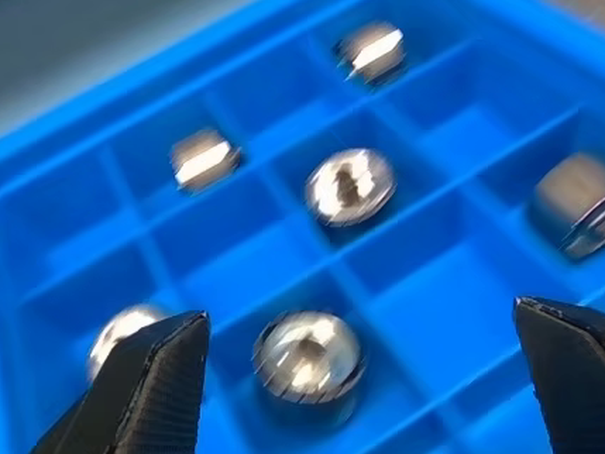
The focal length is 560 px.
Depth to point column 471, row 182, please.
18.9 cm.
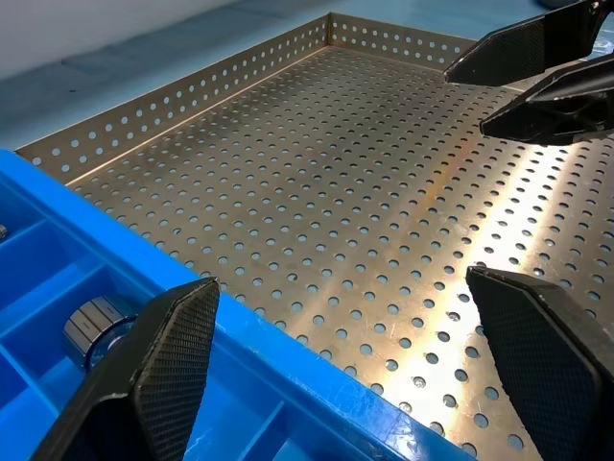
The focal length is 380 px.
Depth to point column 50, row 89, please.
42.5 cm.
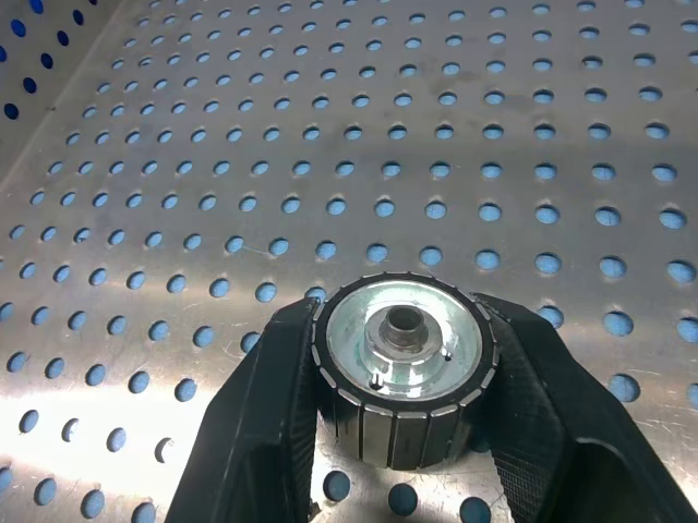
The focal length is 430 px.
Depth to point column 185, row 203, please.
15.7 cm.
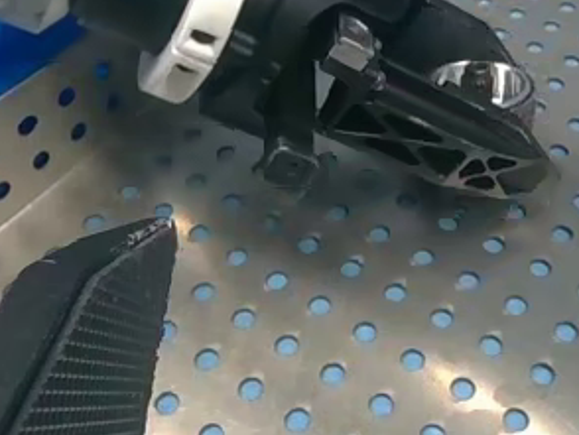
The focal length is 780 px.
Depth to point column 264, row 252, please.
24.3 cm.
